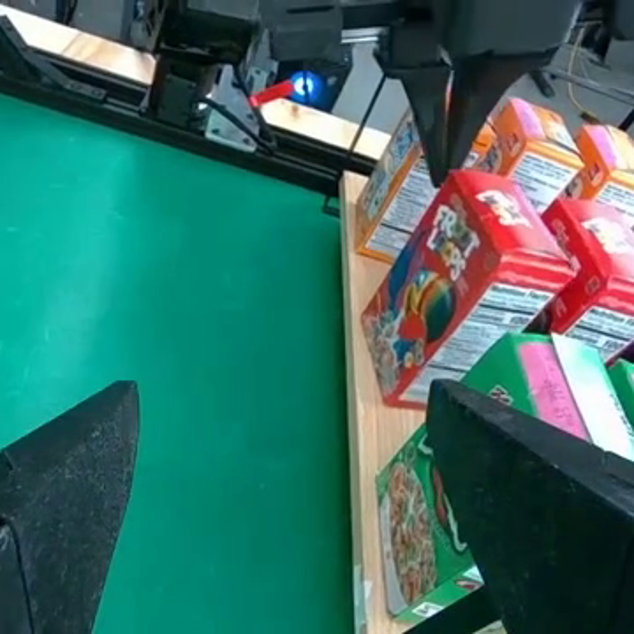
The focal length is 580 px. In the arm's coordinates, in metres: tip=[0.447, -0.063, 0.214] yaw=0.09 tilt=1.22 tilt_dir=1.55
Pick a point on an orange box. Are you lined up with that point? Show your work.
Orange box: at (617, 182)
Going straight down, the gripper lands: below the picture
Gap right in the picture: about 0.250 m
Gap up in the picture: about 0.264 m
Picture right, in the arm's axes = (cos(yaw), sin(yaw)) = (cos(0.09), sin(0.09)) = (0.996, 0.090)
Picture up, in the arm's axes = (-sin(yaw), cos(yaw)) = (-0.090, 0.996)
Move = gap right * picture right + gap up * picture up = 0.250 * (0.996, 0.090) + 0.264 * (-0.090, 0.996) = (0.225, 0.285) m
New position = tip + move = (0.447, -0.063) + (0.225, 0.285) = (0.672, 0.222) m
Distance to move = sqrt(0.225^2 + 0.285^2) = 0.363 m
Lined up (within 0.02 m)? 0.363 >= 0.02, so no
